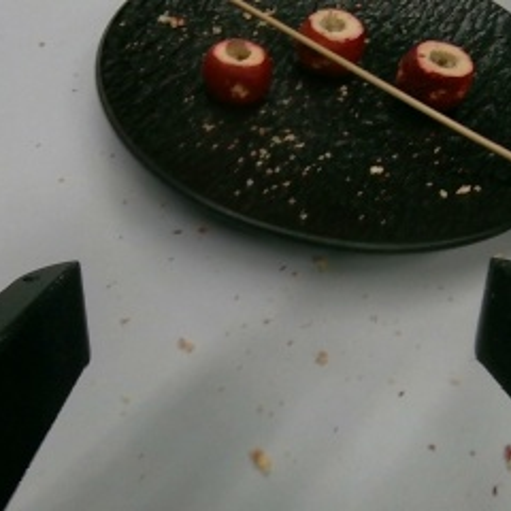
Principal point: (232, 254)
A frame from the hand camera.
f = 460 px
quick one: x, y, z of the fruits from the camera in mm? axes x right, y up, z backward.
(2, 75, -189)
